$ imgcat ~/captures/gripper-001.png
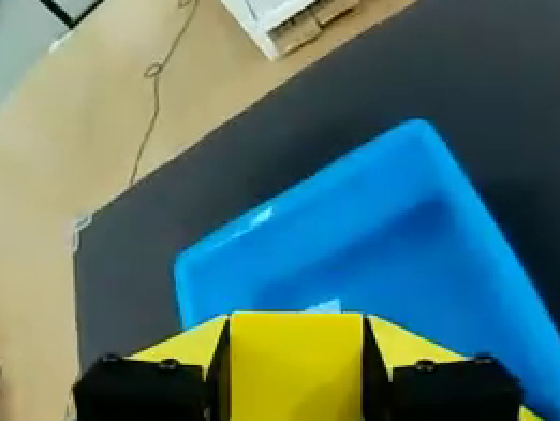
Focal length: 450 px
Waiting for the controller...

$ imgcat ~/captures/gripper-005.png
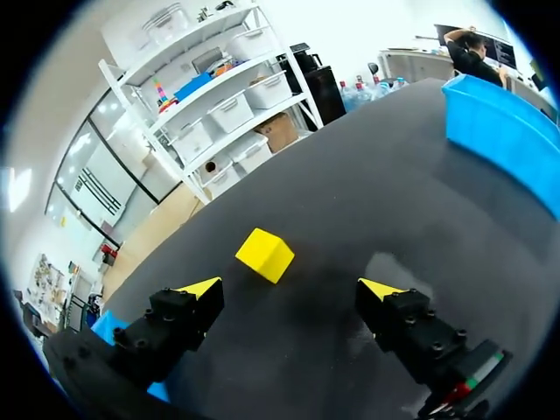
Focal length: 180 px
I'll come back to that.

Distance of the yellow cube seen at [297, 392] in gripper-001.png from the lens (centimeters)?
11.3 centimetres
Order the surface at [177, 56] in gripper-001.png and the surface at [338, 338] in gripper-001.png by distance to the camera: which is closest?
the surface at [338, 338] in gripper-001.png
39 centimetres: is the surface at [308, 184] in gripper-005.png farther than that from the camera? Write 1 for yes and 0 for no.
0
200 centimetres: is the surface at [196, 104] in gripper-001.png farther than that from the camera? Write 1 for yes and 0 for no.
0
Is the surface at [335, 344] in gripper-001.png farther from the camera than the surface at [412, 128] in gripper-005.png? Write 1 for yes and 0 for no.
0
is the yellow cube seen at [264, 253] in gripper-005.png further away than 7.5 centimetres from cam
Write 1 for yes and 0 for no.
1
